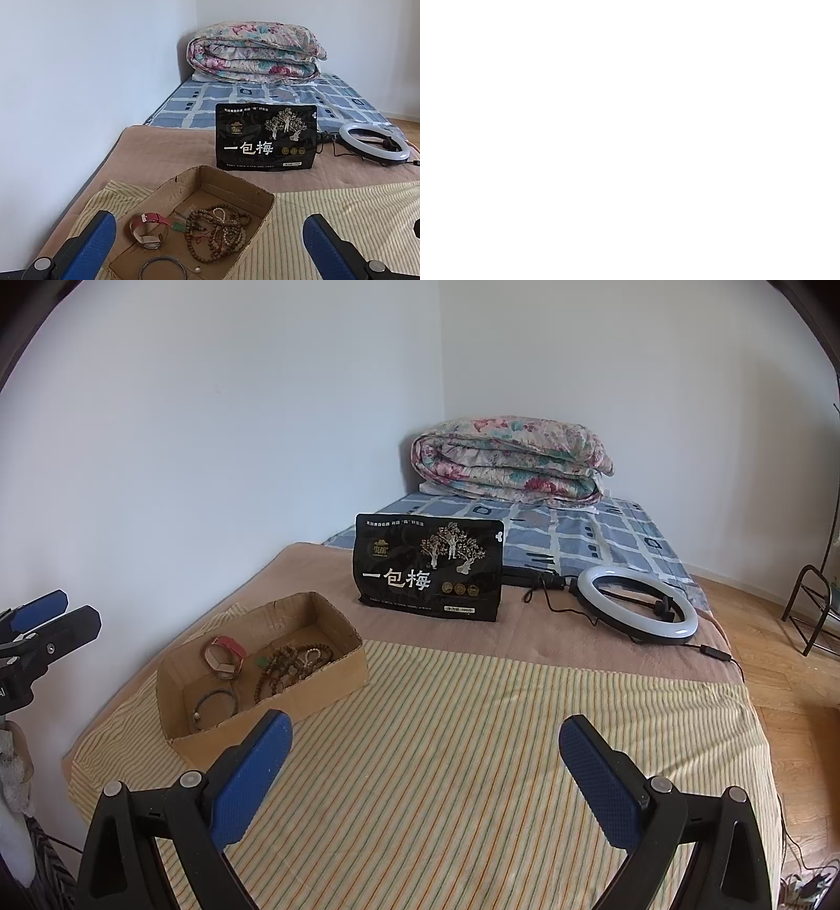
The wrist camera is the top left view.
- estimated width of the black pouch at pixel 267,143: 6.0 inches
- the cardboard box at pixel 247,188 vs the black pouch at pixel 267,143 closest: the cardboard box
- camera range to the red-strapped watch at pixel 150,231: 15.0 inches
